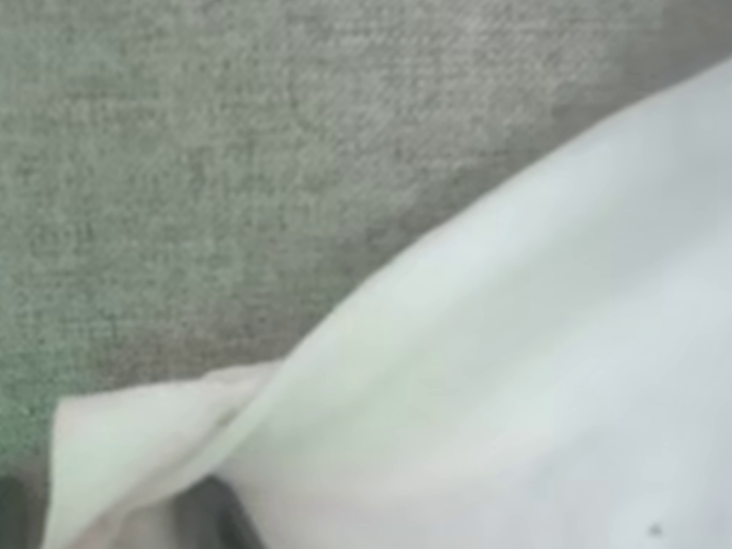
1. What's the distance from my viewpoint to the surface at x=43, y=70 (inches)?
The surface at x=43, y=70 sits about 3.6in away.
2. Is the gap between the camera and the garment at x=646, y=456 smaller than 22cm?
Yes
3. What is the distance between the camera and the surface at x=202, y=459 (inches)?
Looks like 3.4in.
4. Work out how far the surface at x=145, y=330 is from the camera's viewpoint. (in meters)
Its depth is about 0.095m.
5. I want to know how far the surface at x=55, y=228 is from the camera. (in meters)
That's 0.092m.
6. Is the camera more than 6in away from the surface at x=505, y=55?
No
